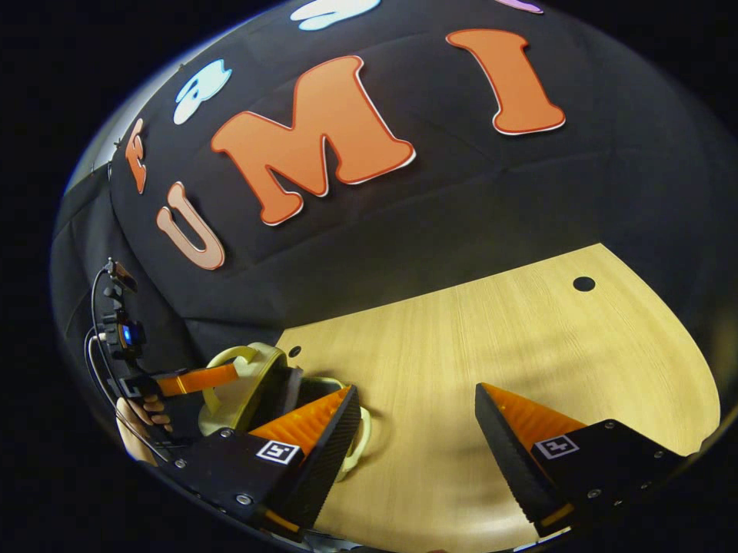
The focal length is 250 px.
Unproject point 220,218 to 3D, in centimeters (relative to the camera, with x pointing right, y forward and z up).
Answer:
(-38.3, 53.0, 16.5)

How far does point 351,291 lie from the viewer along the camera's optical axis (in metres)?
0.69

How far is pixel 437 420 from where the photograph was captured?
36.8cm

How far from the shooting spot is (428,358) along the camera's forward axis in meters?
0.51

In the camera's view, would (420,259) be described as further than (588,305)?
Yes

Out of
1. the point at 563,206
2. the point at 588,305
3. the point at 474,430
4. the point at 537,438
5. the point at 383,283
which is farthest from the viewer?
the point at 383,283

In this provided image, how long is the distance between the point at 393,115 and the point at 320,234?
1.080ft

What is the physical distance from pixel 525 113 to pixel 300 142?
440 millimetres

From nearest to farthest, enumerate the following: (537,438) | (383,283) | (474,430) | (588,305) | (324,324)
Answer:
1. (537,438)
2. (474,430)
3. (588,305)
4. (383,283)
5. (324,324)

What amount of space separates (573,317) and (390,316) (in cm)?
48.2

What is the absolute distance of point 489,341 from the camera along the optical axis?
0.46m

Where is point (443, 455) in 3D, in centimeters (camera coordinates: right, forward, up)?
(10.8, 29.8, -34.2)

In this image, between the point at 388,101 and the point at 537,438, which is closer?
the point at 537,438

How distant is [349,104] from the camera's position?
0.34 metres

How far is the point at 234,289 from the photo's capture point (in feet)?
2.32

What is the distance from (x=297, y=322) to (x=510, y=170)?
80.7 centimetres

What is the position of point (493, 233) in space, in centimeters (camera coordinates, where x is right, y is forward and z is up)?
(28.8, 51.7, 11.9)

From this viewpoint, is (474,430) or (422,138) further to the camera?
(422,138)

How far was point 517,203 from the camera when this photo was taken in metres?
0.45

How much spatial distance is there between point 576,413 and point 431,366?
32.1cm

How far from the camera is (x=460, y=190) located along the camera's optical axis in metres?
0.45

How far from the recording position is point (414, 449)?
13.09 inches

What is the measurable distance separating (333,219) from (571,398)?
1.990ft
